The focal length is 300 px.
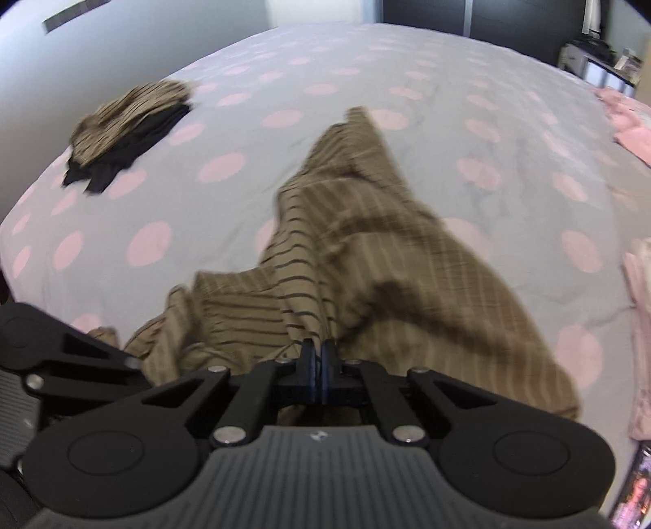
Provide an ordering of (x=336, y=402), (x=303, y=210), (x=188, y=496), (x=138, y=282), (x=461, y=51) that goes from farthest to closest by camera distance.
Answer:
(x=461, y=51)
(x=138, y=282)
(x=303, y=210)
(x=336, y=402)
(x=188, y=496)

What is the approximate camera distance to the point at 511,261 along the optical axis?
0.273 metres

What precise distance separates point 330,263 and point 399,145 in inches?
11.64

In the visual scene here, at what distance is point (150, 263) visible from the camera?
0.305 meters

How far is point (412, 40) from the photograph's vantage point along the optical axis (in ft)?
2.679

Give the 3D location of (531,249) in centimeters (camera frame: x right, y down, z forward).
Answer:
(23.1, -2.9, 27.9)

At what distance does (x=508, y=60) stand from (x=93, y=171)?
1304 mm

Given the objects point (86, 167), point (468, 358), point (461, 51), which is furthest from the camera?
point (461, 51)

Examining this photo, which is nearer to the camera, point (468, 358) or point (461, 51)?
point (468, 358)

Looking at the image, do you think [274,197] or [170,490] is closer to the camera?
[170,490]

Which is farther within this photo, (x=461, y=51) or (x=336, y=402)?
(x=461, y=51)

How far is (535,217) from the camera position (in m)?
0.306

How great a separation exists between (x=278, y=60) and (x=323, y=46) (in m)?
0.194

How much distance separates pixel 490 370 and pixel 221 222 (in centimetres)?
29.9

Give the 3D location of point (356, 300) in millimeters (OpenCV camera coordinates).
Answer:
(18, 14, 163)

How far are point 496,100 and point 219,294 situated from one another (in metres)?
0.669

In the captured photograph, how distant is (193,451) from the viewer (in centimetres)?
4.7

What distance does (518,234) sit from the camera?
291 mm

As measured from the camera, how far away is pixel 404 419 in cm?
6.1

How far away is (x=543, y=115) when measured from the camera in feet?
1.569

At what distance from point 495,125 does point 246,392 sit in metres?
0.575

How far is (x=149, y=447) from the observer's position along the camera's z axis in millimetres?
45

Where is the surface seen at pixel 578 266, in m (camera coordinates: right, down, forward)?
(0.297, -0.010, 0.261)
